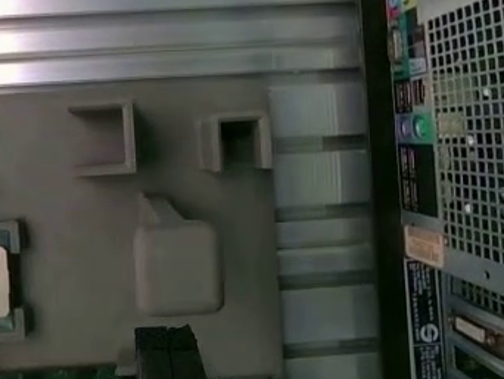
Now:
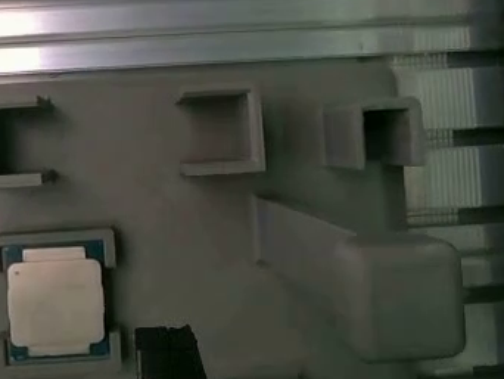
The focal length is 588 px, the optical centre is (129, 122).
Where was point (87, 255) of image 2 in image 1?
out of view
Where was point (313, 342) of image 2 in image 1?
[193, 319]
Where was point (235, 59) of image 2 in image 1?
[129, 77]
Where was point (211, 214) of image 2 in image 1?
[106, 209]
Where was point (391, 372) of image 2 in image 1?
[261, 345]
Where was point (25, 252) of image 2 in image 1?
out of view
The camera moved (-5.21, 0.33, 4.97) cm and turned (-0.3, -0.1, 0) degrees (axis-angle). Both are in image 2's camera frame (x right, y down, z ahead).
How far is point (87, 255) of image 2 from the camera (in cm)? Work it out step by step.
In image 1: out of view, so can't triangulate
Depth ≈ 26.9 cm
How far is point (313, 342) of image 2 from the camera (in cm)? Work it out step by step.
In image 1: (193, 319)
Lens distortion: small
Corrected for the turn = (193, 319) rotated by (0.3, 0.1, 0) degrees = (194, 316)
Parallax in x = 194 - 313 = -119 px
Pixels from centre = 194 - 129 = 65 px
Depth = (focal length * move right - pixels from centre * move ahead) / parallax = (588 * (-5.21) - 65 * 4.97) / (-119) = (-3063.48 - 323.05) / (-119) = -3386.53 / (-119) = 28.5 cm
